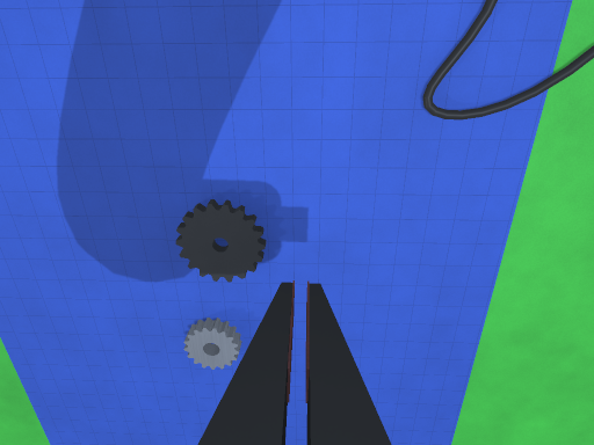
Prompt: Test item: indicate whether the gear @ (x=226, y=228) is located left or right of the gripper.
Response: left

Prompt: Test item: indicate whether the spot at (x=176, y=148) is located left or right of the gripper.
Response: left

Prompt: Test item: indicate whether the gear @ (x=217, y=336) is located left or right of the gripper.
Response: left

Prompt: Test item: indicate whether the spot at (x=592, y=12) is located left or right of the gripper.
Response: right

